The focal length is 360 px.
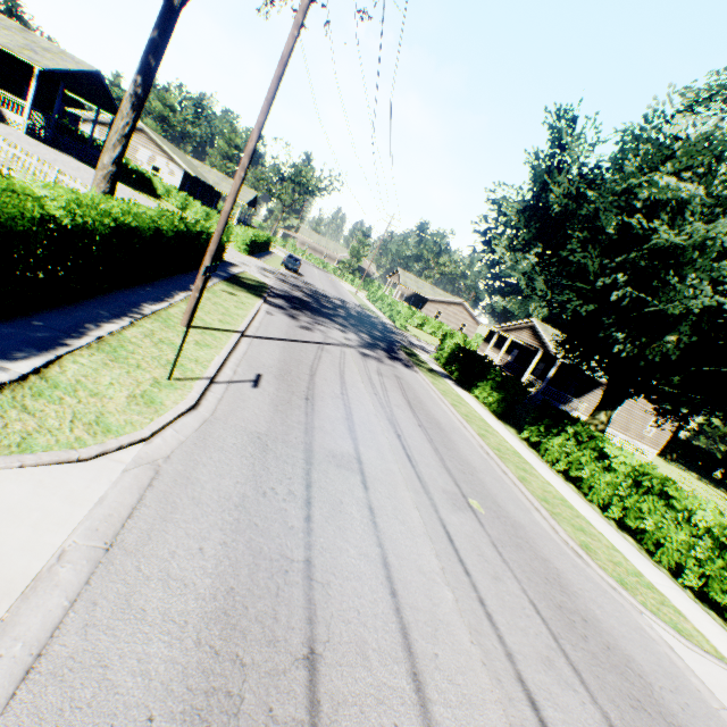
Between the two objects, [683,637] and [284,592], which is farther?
[683,637]

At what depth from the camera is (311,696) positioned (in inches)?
124

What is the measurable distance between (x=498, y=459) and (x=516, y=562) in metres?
5.27

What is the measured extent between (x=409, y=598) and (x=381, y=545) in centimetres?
82

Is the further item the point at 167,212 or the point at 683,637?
the point at 167,212

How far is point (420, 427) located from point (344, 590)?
24.0ft

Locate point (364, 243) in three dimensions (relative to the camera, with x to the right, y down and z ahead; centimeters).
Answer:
(11, -2417, 7331)

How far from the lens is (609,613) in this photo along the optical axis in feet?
21.6

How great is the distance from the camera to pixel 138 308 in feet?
30.1

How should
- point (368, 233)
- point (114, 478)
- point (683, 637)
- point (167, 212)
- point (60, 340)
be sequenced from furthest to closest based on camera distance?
point (368, 233) > point (167, 212) > point (683, 637) > point (60, 340) > point (114, 478)

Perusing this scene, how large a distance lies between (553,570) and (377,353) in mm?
13361

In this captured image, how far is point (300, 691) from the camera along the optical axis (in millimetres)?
3148

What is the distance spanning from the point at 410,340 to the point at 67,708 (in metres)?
31.3

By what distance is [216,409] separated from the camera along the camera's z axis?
6766 mm

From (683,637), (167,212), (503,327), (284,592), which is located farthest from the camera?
(503,327)

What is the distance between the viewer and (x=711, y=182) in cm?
989

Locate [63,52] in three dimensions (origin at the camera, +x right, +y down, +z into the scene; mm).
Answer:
(-22033, -22783, 26656)

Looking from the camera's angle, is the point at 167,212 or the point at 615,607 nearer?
the point at 615,607

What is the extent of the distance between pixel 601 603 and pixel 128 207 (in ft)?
49.5

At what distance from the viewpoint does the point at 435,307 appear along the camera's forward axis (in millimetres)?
59562

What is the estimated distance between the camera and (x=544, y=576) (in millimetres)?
6715

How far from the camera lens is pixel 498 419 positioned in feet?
59.8

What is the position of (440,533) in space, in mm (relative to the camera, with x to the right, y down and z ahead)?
(1353, 2997, 6414)
